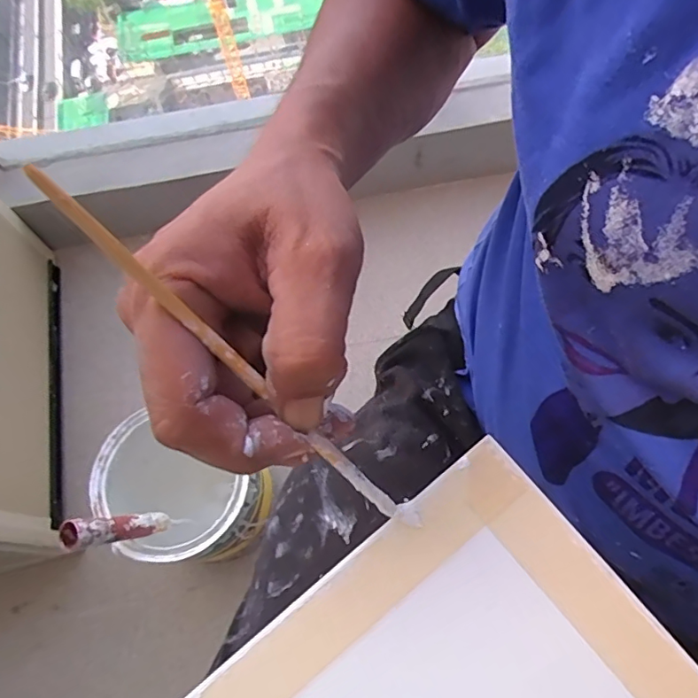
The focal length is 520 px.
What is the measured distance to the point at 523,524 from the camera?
207 mm

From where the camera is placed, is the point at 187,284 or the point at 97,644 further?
the point at 97,644

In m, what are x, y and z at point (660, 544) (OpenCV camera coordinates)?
(0.145, 0.091, 0.244)

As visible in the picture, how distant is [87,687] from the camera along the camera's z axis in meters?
0.635

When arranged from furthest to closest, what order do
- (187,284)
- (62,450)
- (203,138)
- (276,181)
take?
1. (203,138)
2. (62,450)
3. (276,181)
4. (187,284)

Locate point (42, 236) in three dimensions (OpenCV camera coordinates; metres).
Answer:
(-0.498, -0.183, 0.849)

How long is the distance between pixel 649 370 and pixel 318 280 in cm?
14.6

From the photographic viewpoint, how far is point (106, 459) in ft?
1.818

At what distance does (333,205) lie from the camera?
0.586 ft

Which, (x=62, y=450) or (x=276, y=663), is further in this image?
(x=62, y=450)

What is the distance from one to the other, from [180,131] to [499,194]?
53.0cm

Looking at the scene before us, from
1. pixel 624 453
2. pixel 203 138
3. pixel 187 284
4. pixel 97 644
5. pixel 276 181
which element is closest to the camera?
pixel 187 284

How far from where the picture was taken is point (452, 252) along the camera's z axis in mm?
861

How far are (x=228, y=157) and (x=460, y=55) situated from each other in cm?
54.7

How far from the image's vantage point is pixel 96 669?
0.646 m

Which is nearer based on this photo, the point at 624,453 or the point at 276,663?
the point at 276,663

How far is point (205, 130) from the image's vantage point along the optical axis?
2.724 ft

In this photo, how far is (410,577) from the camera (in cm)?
20.5

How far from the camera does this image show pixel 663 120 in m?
0.163

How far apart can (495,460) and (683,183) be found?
0.116 meters

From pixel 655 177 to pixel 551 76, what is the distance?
5.8cm

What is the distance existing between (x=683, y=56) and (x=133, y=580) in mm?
769

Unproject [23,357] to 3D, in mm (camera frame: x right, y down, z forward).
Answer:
(-583, 15, 937)
